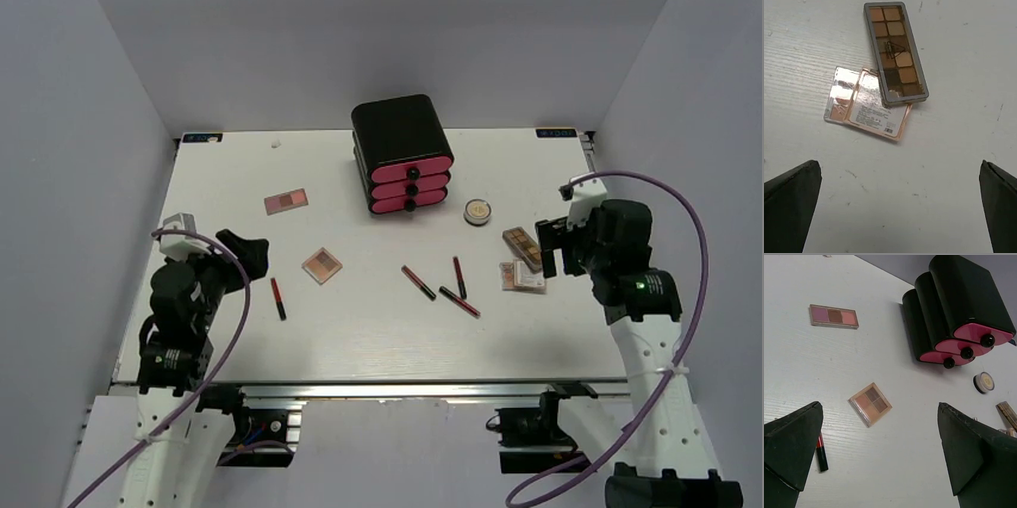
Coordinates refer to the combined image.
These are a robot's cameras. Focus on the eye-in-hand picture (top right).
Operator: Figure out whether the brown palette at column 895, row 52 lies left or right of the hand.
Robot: Hmm, left.
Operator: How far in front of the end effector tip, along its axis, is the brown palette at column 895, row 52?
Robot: 214 mm forward.
